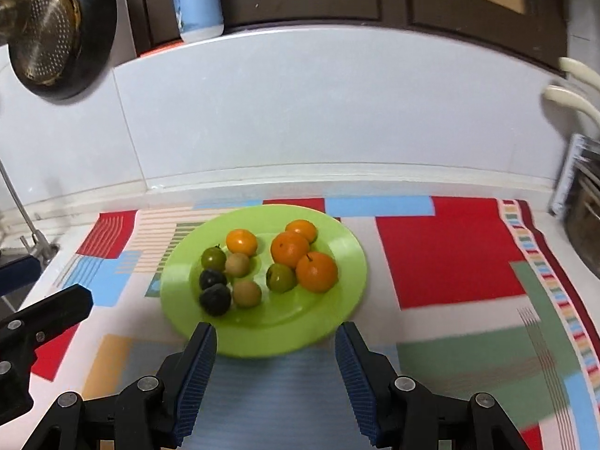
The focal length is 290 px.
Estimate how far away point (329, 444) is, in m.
0.17
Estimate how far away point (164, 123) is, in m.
0.35
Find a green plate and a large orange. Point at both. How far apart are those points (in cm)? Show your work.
Green plate: at (290, 320), depth ~ 25.1 cm
Large orange: at (288, 247), depth ~ 28.8 cm
Offset across the image ~ 6.6 cm
Depth offset = 28.8 - 25.1 = 3.7 cm
Total distance = sqrt(offset across the image**2 + depth offset**2) = sqrt(6.6**2 + 3.7**2) = 7.6 cm
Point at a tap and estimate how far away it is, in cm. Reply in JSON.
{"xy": [42, 249], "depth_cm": 39.0}
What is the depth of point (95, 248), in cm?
37.8
